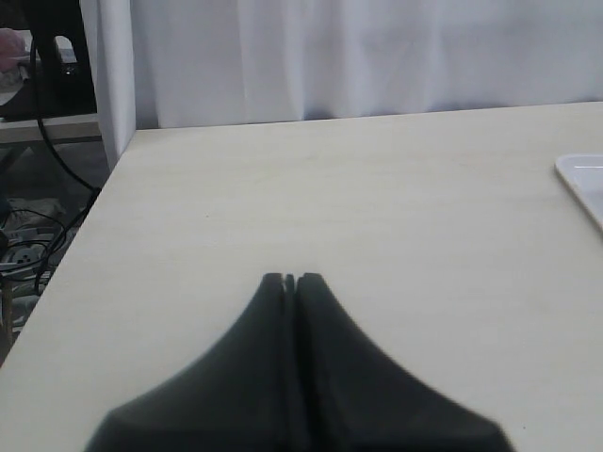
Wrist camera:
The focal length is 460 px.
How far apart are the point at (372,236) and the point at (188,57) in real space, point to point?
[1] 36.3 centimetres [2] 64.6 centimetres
1
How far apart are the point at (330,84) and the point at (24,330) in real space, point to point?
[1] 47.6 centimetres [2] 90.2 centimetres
1
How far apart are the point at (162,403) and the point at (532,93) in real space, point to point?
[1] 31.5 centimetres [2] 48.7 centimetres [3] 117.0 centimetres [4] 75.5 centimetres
4
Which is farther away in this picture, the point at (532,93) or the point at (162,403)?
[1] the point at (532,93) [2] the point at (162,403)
1
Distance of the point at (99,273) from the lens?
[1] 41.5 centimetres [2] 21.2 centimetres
1
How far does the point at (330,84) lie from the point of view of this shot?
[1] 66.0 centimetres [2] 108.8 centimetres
1
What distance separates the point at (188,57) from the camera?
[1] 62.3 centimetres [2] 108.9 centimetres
1
